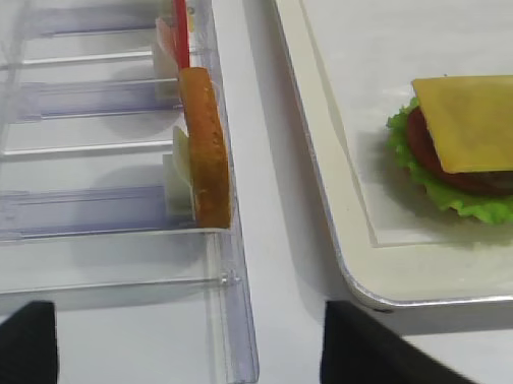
Query: gripper pushed 0.5m where it points... still short of the cheese? Return JSON.
Result: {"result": false}
Query: Tell me the along-axis distance from the gripper's tips to the patty. Answer in metres. Return JSON.
Result: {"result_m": 0.186}
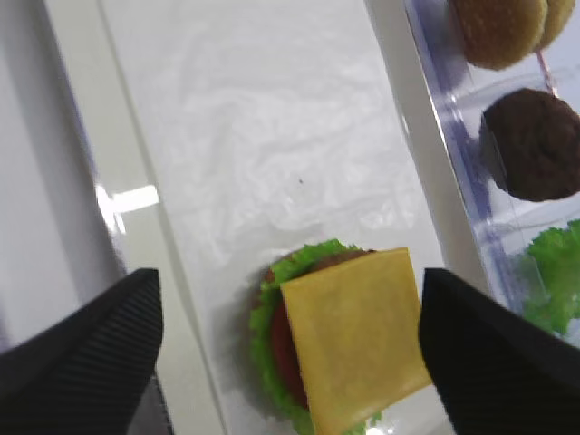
Query: gripper pushed 0.15m where it points... still short of the cheese? Return JSON.
Result: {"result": false}
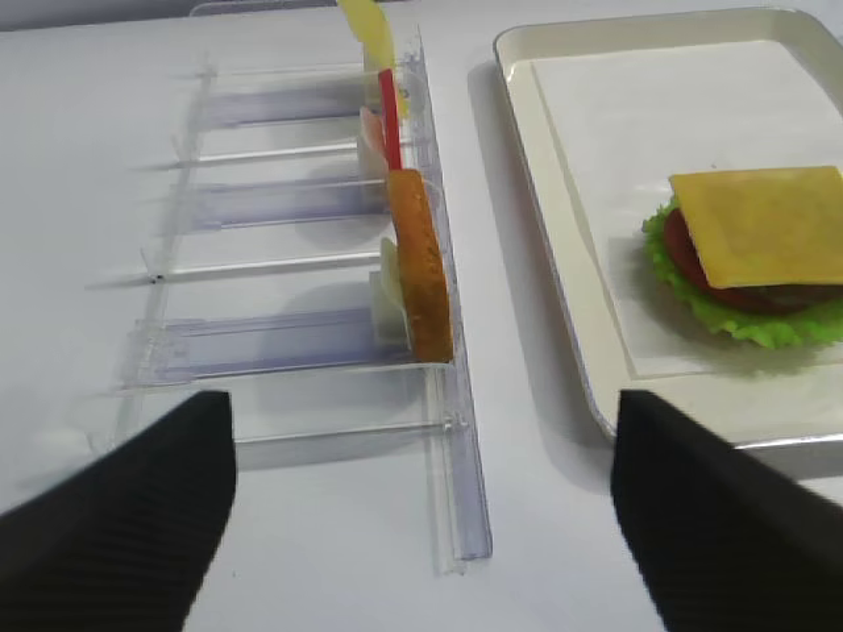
Query: gripper pushed 0.4m where it points... still short of the cheese near (765, 227)? Return JSON.
Result: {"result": false}
